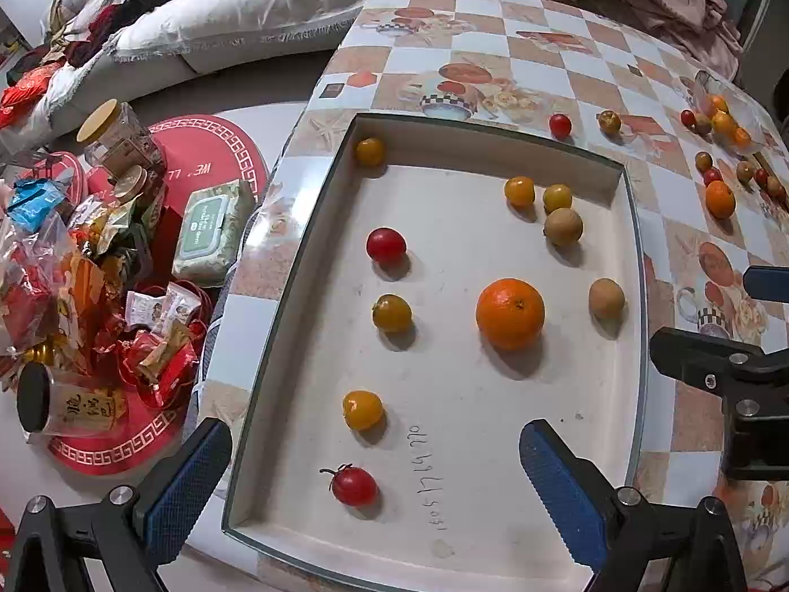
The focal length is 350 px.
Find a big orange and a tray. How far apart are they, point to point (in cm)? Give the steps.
Big orange: pixel (510, 314), depth ≈ 17.0 cm
Tray: pixel (632, 251), depth ≈ 18.1 cm
Offset across the image ≈ 10.9 cm
Depth offset = 18.1 - 17.0 = 1.1 cm
Total distance = √(offset across the image² + depth offset²) = √(10.9² + 1.1²) = 11.0 cm
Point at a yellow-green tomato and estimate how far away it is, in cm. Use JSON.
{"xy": [391, 312], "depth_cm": 19.1}
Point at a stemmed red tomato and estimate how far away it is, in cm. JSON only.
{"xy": [353, 485], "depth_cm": 16.6}
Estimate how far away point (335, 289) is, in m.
0.222
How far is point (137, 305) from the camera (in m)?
0.407
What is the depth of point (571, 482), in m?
0.072
